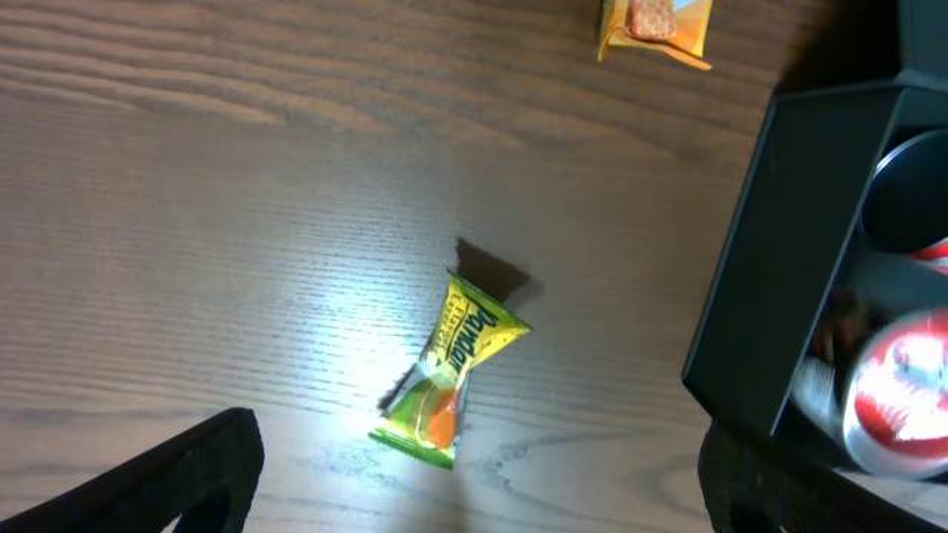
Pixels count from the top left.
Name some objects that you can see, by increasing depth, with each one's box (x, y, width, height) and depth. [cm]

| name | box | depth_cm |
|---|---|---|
| black box | [683, 0, 265, 466] | 20.3 |
| red and white container | [841, 309, 107, 169] | 21.7 |
| yellow candy wrapper | [598, 0, 114, 71] | 23.1 |
| yellow candy wrapper | [369, 272, 163, 197] | 28.4 |

